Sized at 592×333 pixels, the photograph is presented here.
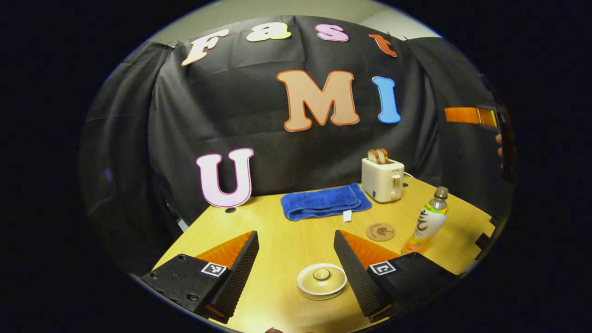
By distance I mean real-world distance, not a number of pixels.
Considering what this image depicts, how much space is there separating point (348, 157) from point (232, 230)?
58.3cm

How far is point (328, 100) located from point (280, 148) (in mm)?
311

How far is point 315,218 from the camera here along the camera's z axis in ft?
1.562

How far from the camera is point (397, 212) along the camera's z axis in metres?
0.406

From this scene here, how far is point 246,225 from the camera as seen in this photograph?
46.7 cm

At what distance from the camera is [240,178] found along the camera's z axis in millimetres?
642

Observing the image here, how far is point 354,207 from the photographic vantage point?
1.577 ft

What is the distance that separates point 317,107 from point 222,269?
628 mm

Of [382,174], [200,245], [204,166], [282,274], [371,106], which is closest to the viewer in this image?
[282,274]

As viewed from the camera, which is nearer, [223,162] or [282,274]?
[282,274]

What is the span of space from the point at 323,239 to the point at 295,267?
0.124 metres

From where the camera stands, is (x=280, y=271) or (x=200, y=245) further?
(x=200, y=245)

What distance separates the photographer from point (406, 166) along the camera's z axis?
62.6 centimetres

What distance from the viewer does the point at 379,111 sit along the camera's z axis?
0.553m

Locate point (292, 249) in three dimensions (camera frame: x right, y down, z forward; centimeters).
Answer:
(-0.8, 23.4, 33.7)

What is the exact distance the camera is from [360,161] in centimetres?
64.1

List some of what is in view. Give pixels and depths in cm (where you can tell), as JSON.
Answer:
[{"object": "water bottle", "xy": [428, 221]}, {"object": "teacup lid", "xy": [322, 280]}, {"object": "blue towel", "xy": [323, 202], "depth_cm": 52.5}, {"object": "table", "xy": [286, 231], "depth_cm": 42.0}, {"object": "coaster", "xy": [380, 231], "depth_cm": 33.5}, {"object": "toaster", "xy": [382, 178], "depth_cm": 45.1}]

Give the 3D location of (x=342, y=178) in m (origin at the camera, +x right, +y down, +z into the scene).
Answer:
(0.221, 0.044, 0.674)
